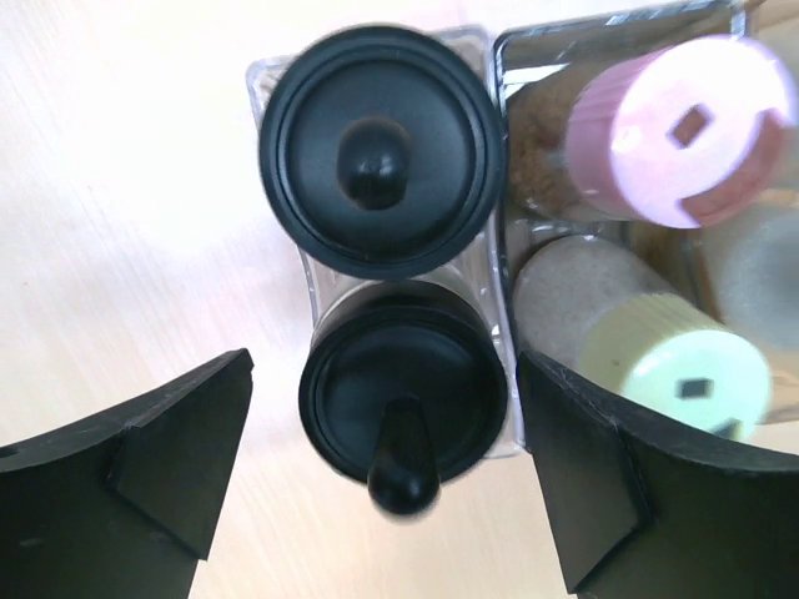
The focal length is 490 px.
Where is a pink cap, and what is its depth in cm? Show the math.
Pixel: (678, 134)
Opposite edges: (656, 51), (710, 224)
Size in pixels = sqrt((710 - 656)^2 + (224 - 51)^2) = 181 px
Real size ≈ 4.6 cm
Depth = focal length * real size / size in pixels = 490 * 4.6 / 181 = 12.5 cm
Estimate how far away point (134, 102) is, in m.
0.22
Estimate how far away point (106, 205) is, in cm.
23.2
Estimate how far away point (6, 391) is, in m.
0.26
